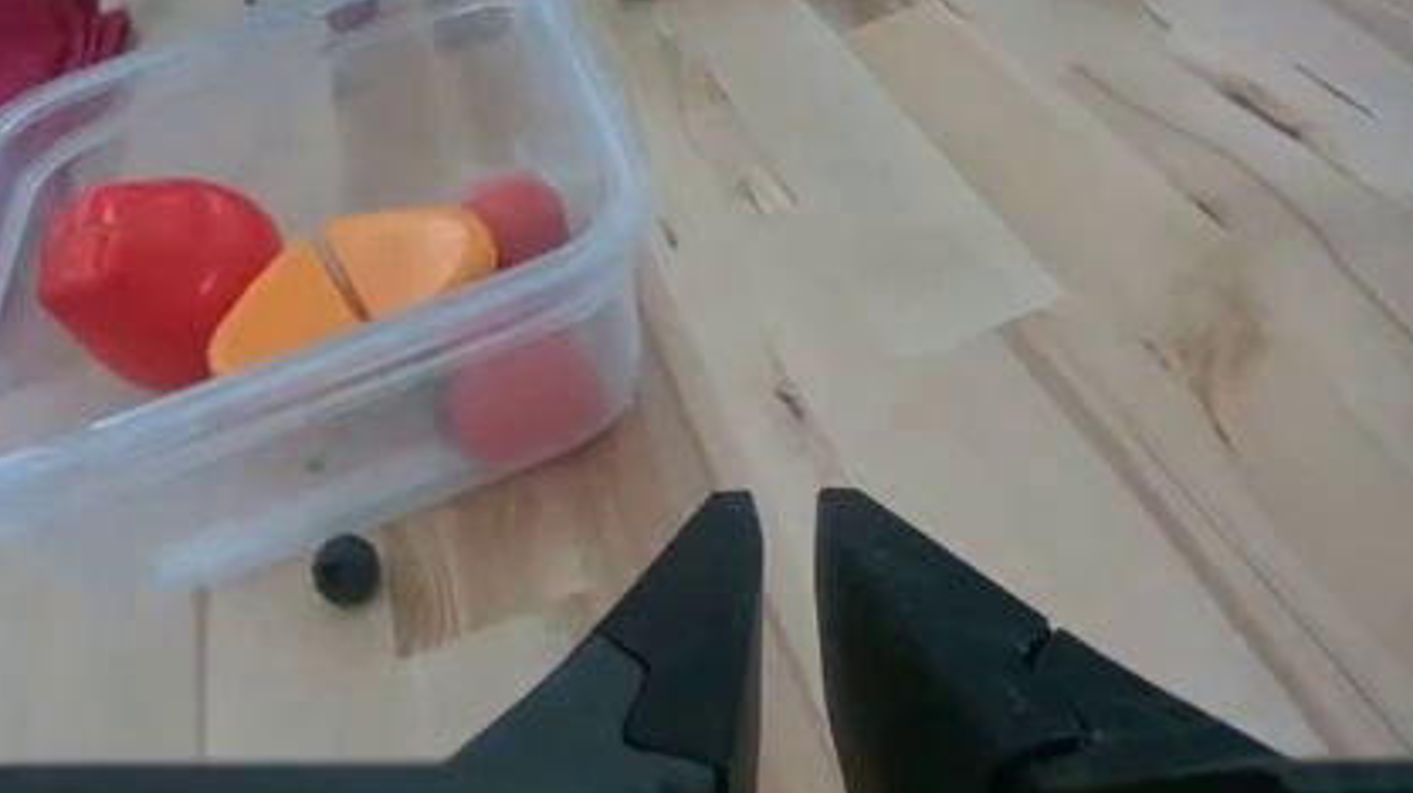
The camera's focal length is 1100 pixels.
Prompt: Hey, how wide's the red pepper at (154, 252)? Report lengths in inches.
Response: roughly 2.1 in

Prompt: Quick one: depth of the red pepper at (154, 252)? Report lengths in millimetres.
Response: 279 mm, roughly.

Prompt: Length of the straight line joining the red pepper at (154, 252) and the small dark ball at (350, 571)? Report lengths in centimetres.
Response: Looks like 10.1 cm.

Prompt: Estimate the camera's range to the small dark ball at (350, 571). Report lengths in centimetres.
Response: Roughly 24.8 cm.

